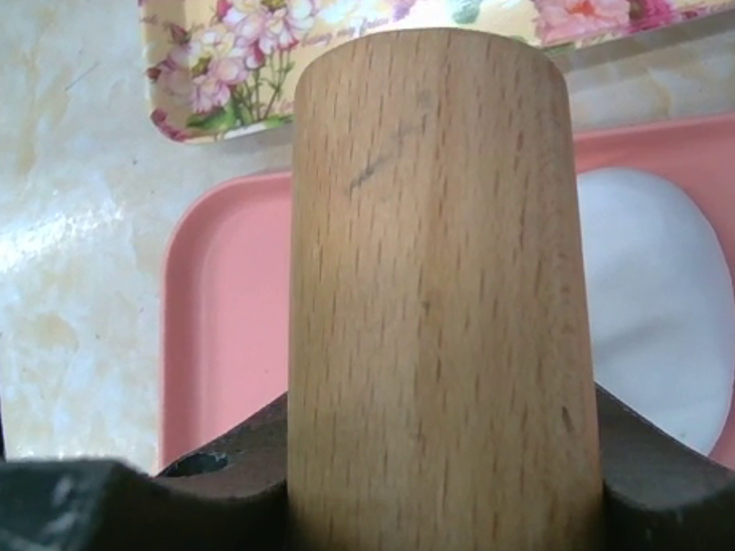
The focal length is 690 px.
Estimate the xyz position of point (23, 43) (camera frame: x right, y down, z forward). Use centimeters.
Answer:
(-14.9, -10.2, 32.3)

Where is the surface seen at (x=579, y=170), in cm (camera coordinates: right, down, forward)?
(7.1, -3.5, 22.2)

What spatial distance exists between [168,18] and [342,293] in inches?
9.57

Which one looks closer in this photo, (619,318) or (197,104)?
(619,318)

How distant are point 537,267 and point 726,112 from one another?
17.0cm

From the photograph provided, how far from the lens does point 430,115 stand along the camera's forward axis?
7.5 centimetres

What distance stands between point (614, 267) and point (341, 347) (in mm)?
141

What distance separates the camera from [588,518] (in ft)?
0.232

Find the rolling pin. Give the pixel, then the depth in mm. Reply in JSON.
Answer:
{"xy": [437, 249], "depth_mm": 72}

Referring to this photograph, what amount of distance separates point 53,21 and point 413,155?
29.7cm

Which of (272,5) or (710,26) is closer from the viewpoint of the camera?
(710,26)

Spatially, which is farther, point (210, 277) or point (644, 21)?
point (210, 277)

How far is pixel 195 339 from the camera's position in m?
0.269

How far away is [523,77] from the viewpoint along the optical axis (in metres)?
0.079

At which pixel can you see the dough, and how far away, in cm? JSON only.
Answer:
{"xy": [660, 304], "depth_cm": 19.2}

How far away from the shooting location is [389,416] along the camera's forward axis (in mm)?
70

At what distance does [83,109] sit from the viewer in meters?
0.305

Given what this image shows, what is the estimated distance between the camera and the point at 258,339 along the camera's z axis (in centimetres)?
26.0

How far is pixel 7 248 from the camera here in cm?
31.2
